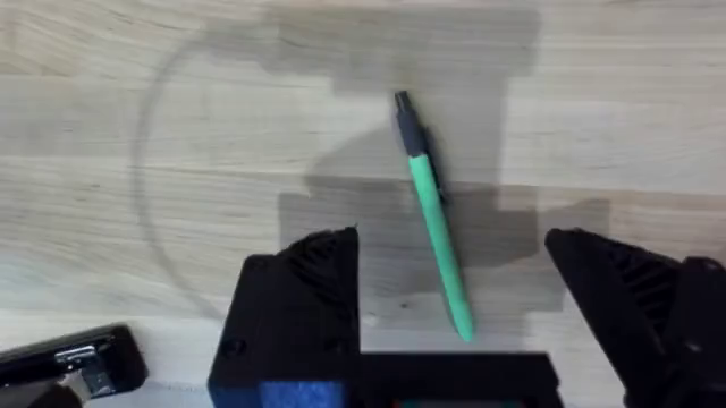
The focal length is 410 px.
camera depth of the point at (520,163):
22 centimeters
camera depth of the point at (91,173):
23 centimeters
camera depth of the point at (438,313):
25 centimeters
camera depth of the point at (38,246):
24 centimeters
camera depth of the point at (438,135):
22 centimeters
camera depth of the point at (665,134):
21 centimeters
